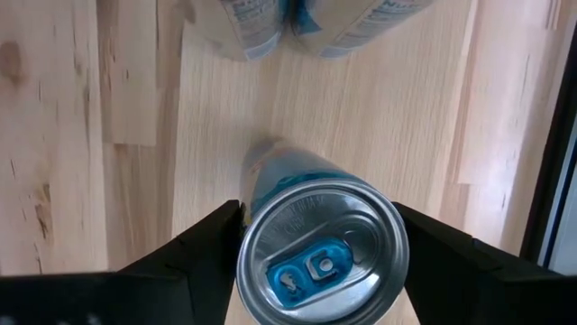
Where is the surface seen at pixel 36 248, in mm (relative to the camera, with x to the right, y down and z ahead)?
(-228, 76, 256)

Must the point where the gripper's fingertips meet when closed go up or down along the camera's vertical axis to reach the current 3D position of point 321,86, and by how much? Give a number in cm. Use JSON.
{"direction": "up", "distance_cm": 7.2}

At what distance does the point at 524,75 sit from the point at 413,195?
160mm

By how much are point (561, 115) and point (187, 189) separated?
1.100 feet

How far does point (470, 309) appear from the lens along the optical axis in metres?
0.064

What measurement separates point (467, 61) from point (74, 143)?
0.345 meters

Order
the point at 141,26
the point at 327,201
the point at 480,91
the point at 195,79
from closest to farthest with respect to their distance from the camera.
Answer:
the point at 327,201 → the point at 195,79 → the point at 141,26 → the point at 480,91

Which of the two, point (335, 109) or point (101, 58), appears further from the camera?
point (101, 58)

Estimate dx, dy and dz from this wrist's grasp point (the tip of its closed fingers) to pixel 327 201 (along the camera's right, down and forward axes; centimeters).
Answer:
(-0.1, -0.7, -2.6)

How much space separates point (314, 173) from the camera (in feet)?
0.287

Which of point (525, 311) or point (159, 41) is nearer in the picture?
point (525, 311)

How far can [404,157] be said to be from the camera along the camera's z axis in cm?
22.3

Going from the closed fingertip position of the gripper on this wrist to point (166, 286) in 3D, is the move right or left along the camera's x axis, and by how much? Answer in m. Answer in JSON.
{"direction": "left", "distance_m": 0.034}

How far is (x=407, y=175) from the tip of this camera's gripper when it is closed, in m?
0.140

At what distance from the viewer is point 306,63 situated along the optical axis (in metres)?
0.202

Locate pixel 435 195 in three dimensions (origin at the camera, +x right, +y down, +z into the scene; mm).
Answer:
(135, 32, 280)

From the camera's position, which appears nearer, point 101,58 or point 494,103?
point 101,58

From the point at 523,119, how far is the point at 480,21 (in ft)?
0.331

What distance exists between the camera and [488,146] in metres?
0.274

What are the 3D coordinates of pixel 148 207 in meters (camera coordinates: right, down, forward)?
(-0.130, 0.040, 0.258)

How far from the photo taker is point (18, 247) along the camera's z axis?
254 mm

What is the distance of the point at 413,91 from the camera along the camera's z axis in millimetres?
213

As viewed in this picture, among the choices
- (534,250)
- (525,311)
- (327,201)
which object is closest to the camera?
(525,311)

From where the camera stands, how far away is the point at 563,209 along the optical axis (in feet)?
0.925

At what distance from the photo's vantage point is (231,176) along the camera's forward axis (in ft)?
0.698

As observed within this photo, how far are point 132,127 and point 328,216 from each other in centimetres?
22.0

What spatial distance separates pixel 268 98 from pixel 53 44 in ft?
0.583
